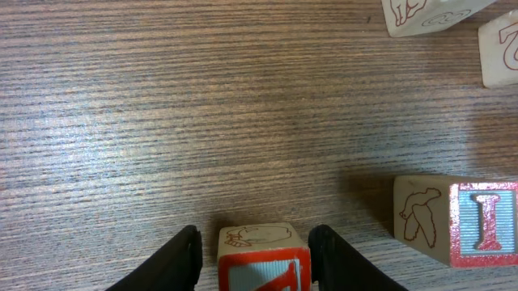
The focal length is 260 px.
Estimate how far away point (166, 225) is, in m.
0.110
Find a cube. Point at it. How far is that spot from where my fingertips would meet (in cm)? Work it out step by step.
Where the fingertips would meet: pixel (257, 239), depth ≈ 9.5 cm
Cube: pixel (454, 210), depth ≈ 9.1 cm
Ahead = object depth − fingertip depth = 9.1 − 9.5 = -0.4 cm
Right of the fingertips ≈ 6.9 cm
Down from the fingertips ≈ -1.1 cm
Distance = √(ahead² + right² + down²) = √((-0.4)² + 6.9² + (-1.1)²) = 7.0 cm
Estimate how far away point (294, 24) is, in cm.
11.9
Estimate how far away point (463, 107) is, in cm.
12.7
